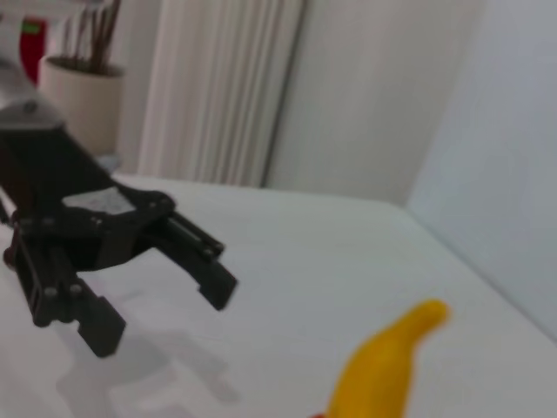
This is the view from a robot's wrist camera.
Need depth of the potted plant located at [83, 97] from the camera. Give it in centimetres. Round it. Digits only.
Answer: 174
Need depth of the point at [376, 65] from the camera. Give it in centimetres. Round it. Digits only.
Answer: 119
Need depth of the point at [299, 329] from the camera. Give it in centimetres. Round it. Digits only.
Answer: 42
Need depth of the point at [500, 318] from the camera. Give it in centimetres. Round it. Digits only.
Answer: 52
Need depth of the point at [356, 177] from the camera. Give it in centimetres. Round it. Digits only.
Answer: 124
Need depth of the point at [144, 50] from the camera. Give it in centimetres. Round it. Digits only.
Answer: 178
